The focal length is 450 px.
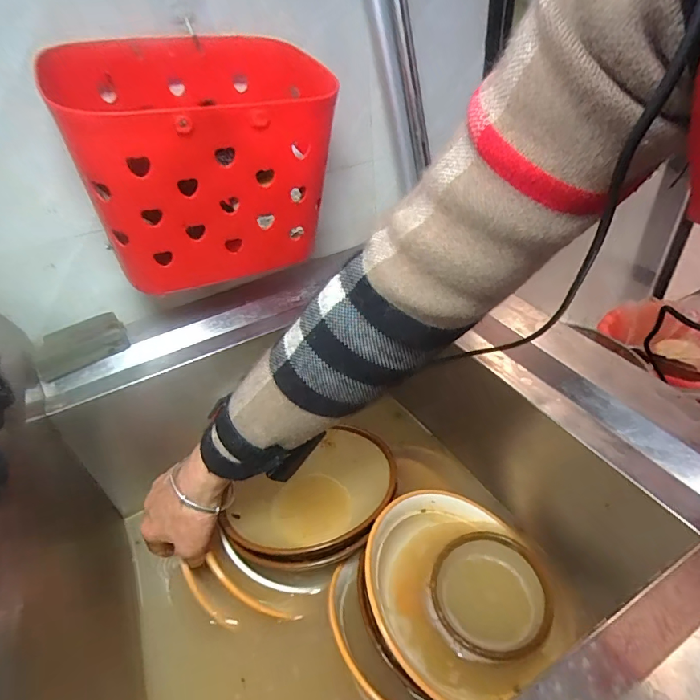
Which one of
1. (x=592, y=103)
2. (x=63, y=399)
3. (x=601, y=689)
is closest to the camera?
(x=592, y=103)

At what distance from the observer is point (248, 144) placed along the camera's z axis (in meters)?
0.375

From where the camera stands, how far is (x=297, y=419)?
13.56 inches

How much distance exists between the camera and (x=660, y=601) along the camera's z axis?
0.278 m

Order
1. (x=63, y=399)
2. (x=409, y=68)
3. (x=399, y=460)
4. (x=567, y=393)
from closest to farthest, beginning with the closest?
(x=567, y=393) < (x=63, y=399) < (x=409, y=68) < (x=399, y=460)

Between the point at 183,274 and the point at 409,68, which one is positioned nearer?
the point at 183,274

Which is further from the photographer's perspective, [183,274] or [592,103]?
[183,274]

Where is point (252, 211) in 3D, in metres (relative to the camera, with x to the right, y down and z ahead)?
(-0.094, -0.133, 0.430)

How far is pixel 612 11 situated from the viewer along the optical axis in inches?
6.44

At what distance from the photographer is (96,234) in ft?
1.728

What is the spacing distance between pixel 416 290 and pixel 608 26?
0.145m

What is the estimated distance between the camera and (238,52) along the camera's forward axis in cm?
47.2

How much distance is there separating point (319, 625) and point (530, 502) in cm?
27.6

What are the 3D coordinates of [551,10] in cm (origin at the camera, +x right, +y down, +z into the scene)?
(8.1, -13.6, 18.0)

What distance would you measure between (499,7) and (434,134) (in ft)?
0.598

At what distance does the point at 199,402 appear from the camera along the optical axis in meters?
0.552

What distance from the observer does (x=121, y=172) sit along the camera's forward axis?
35.4 cm

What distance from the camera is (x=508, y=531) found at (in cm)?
50.7

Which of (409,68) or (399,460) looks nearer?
(409,68)

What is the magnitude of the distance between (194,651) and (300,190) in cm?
47.7

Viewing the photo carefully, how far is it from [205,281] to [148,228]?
81 millimetres

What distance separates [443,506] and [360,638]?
188 millimetres

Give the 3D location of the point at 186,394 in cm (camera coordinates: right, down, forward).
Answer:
(-19.4, 5.3, 53.3)
